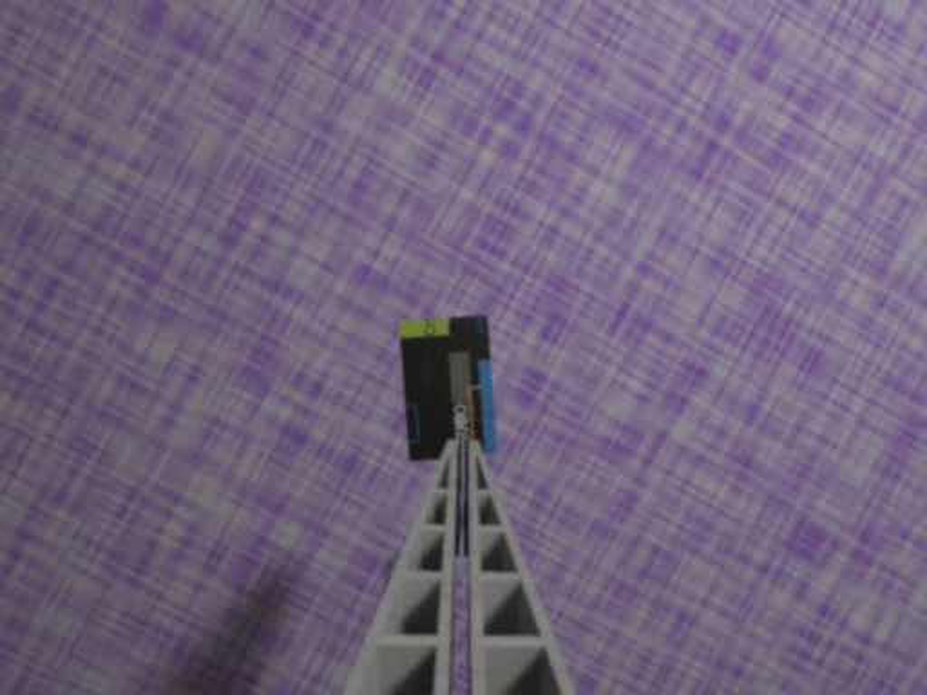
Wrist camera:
<question>How far must I translate sideways so my jaws align with the card? Give it in mm.</question>
<answer>Left: 10 millimetres</answer>
<question>Tell me whether the jaws would still fall short of the card once pushed 300 millimetres along their axis. Write 1 for yes and 0 for no.</question>
<answer>0</answer>
<question>Along the approach direction, how far must the gripper still advance to reach the spot at pixel (495, 469)? Give it in mm.</question>
<answer>Approx. 157 millimetres</answer>
<question>Sideways and up-down adjustment to point the claw at the spot at pixel (495, 469)? Give it in mm.</question>
<answer>Right: 19 millimetres, down: 97 millimetres</answer>
